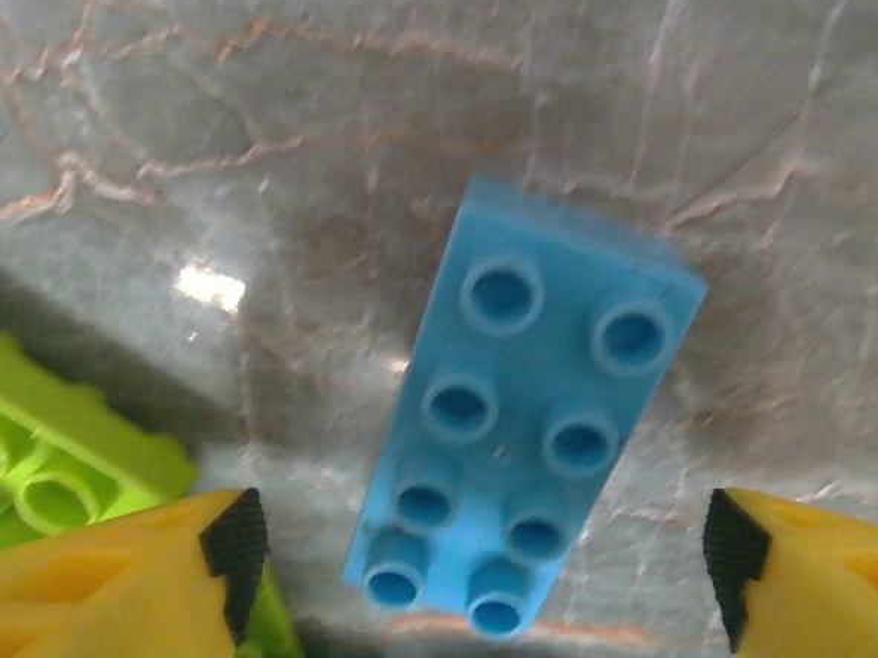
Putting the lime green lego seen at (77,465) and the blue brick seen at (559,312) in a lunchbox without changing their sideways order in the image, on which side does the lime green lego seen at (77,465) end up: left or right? left
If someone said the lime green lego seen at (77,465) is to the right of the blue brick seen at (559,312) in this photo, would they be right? no
